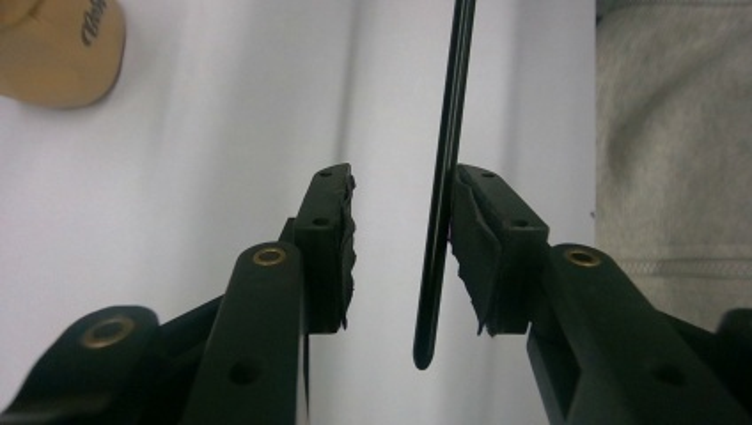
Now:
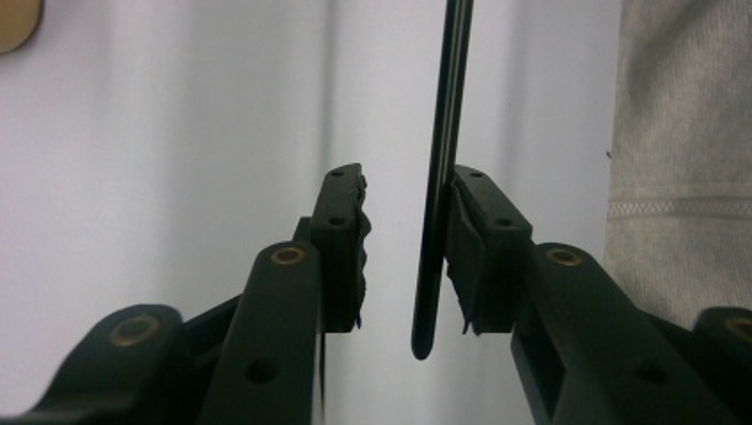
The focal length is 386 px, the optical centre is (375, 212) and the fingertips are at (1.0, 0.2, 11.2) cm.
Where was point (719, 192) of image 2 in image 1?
[695, 253]
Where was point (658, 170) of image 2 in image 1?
[640, 234]
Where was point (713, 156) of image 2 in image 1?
[687, 221]
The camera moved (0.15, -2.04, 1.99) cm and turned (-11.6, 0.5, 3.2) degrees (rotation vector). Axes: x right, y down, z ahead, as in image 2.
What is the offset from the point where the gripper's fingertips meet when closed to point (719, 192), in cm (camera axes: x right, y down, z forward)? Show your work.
Same point in image 1: (695, 253)
Lens distortion: small
With the camera's turn undone = (695, 253) rotated by (11.6, -0.5, -3.2) degrees = (690, 157)
Disparity in y = 157 - 192 = -35 px
Pixels from centre = 157 - 212 = -55 px
Depth = (focal length · move down - pixels from centre · move ahead) / disparity = (386 · (-2.04) - (-55) · 1.99) / (-35) = (-787.44 - (-109.45)) / (-35) = -677.99 / (-35) = 19.4 cm
Right of the camera = (x - centre x) · depth / focal length = (719 - 375) · 19.4 / 386 = 17.3 cm
Down from the camera = (y - centre y) · depth / focal length = (192 - 212) · 19.4 / 386 = -1.0 cm
From the fingertips = (right, down, depth) - fingertips = (17.3, -1.0, 19.4) - (1.0, 0.2, 11.2) = (16.3, -1.2, 8.2) cm
Is that point where the fingertips would close? no
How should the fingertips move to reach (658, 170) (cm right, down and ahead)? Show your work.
Same point in image 1: (640, 234)
Lens distortion: small
With the camera's turn undone = (640, 234) rotated by (11.6, -0.5, -3.2) degrees = (637, 141)
Disparity in y = 141 - 170 = -29 px
Pixels from centre = 141 - 212 = -71 px
Depth = (focal length · move down - pixels from centre · move ahead) / disparity = (386 · (-2.04) - (-71) · 1.99) / (-29) = (-787.44 - (-141.29)) / (-29) = -646.15 / (-29) = 22.3 cm
Right of the camera ≈ 16.5 cm
Down from the camera ≈ -2.4 cm
From the fingertips = (right, down, depth) - fingertips = (16.5, -2.4, 22.3) - (1.0, 0.2, 11.2) = (15.5, -2.6, 11.1) cm
Is that point where the fingertips would close? no
